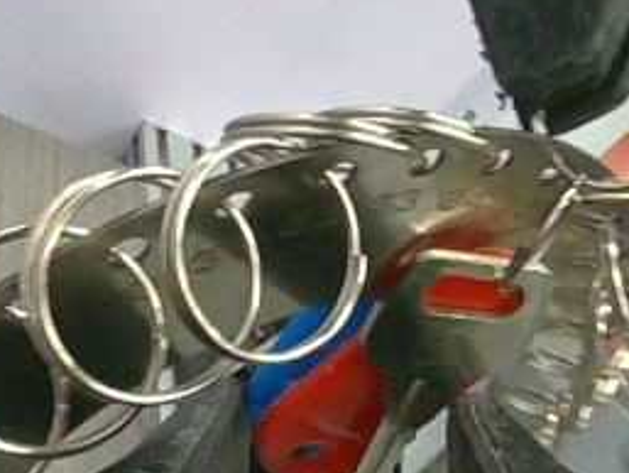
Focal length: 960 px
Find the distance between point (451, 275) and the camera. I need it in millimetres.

131

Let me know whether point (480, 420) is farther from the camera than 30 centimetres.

Nope.

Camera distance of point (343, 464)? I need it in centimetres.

14.7

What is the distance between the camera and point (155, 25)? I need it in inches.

26.9

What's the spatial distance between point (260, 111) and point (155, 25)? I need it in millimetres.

104

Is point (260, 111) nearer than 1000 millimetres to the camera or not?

Yep.

